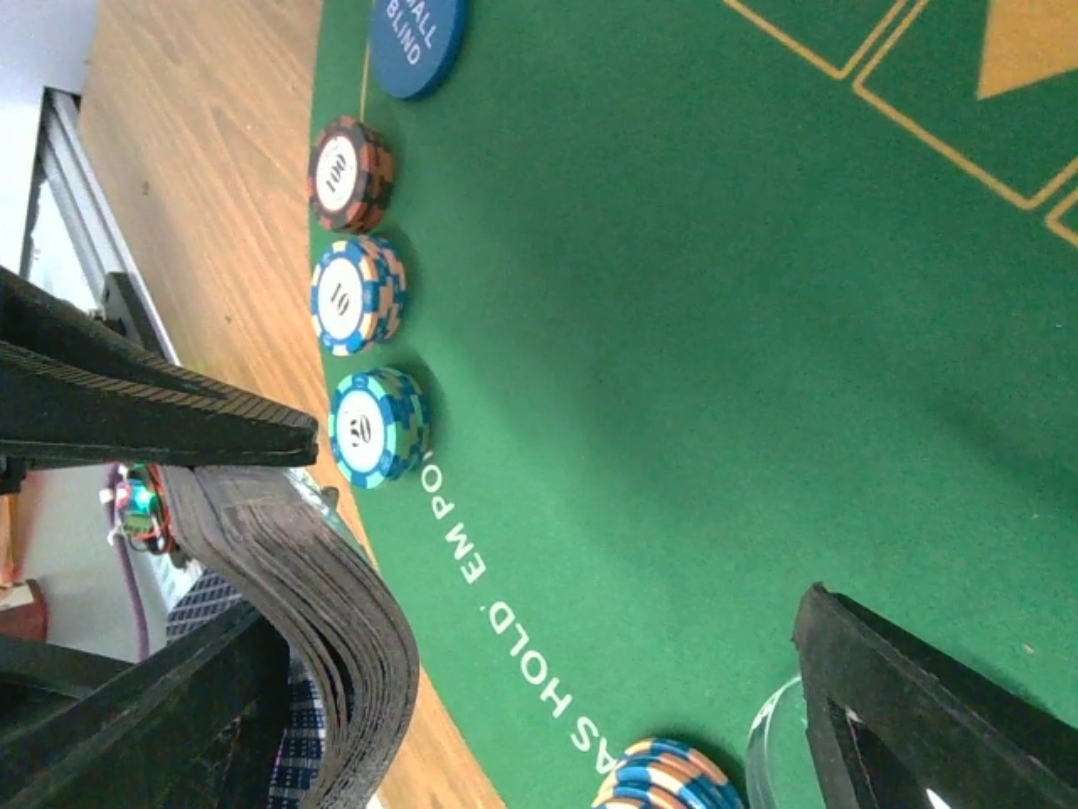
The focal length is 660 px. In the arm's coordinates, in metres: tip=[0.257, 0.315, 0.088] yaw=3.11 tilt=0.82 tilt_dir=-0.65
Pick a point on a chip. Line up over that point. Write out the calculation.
Chip: at (349, 169)
Where the gripper would land: (759, 543)
Error right in the image: about -0.141 m
Error up in the image: about 0.113 m
Image right, in the arm's axes = (cos(yaw), sin(yaw)) = (cos(3.11), sin(3.11)) = (-1.000, 0.032)
Image up, in the arm's axes = (-sin(yaw), cos(yaw)) = (-0.032, -1.000)
Move = error right * image right + error up * image up = -0.141 * (-1.000, 0.032) + 0.113 * (-0.032, -1.000) = (0.137, -0.118) m
Target = tip + move = (0.257, 0.315) + (0.137, -0.118) = (0.394, 0.197) m
Distance to move = sqrt(0.137^2 + (-0.118)^2) = 0.181 m
Lined up to begin with (within 0.02 m)? 0.181 >= 0.02, so no
